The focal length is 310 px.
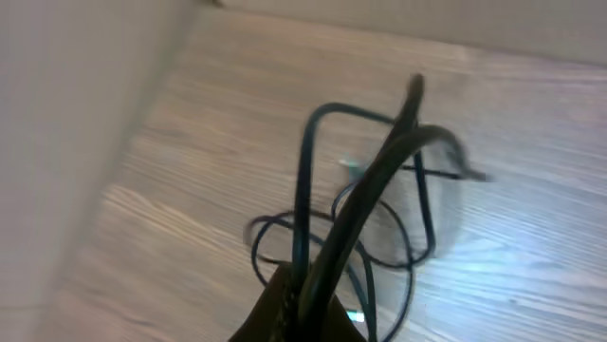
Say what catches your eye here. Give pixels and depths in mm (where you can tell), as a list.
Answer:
- pale wall [65,113]: 467 mm
- cables [308,190]

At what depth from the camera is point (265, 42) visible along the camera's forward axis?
53.3cm

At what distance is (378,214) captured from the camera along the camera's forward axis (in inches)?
16.07

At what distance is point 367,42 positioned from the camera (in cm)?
48.0

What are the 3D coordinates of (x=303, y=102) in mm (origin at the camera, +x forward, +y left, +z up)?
(482, 1, 108)

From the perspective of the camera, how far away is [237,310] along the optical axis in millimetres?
425

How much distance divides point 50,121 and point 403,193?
1.698ft

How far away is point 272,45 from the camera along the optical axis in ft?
1.729

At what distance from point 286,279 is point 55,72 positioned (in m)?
0.531

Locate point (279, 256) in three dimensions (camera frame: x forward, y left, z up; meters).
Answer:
(0.427, 0.035, -0.118)

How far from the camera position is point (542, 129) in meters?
0.382

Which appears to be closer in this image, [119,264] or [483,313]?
[483,313]

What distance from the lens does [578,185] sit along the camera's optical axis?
1.168 ft

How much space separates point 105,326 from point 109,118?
0.339 m

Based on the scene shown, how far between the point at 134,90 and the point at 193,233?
0.966 feet

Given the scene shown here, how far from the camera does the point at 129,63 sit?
53.8cm

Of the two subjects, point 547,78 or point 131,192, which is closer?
point 547,78
